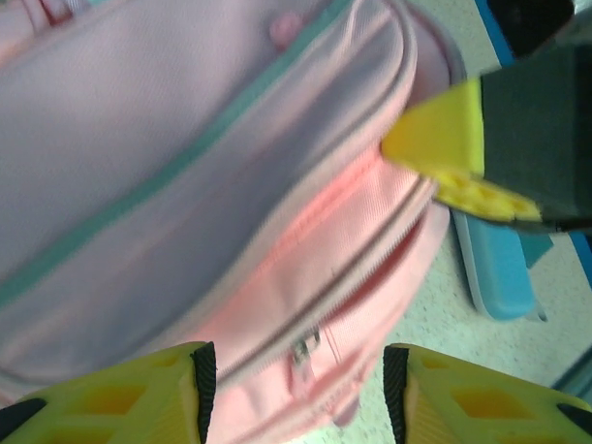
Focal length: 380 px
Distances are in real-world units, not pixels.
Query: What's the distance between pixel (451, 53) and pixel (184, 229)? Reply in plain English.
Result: It's about 131 mm.
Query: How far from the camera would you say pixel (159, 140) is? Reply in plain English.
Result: It's about 162 mm away.
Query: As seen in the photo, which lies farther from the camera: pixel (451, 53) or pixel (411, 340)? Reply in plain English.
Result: Pixel (411, 340) is further.
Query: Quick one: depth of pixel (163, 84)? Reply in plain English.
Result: 166 mm or so.
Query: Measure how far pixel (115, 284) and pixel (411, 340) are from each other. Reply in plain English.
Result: It's about 299 mm.
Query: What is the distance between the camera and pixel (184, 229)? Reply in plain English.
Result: That's 151 mm.
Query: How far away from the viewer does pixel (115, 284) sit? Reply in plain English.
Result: It's roughly 145 mm from the lens.
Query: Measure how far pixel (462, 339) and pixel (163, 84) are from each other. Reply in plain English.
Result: I'd say 380 mm.
